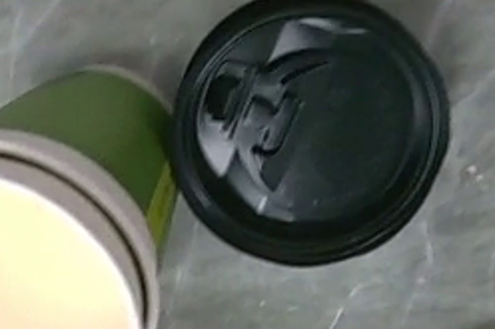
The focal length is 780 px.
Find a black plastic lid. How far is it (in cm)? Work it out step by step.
Location: (310, 132)
Edges: (251, 252), (366, 4)
Apparent size = √((366 - 251)² + (252 - 4)²) = 273 px
Real size ≈ 9.3 cm
Distance = focal length · real size / apparent size = 780 · 9.3 / 273 = 26.6 cm
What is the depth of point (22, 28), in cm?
29.4
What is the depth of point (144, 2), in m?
0.282
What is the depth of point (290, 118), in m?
0.267
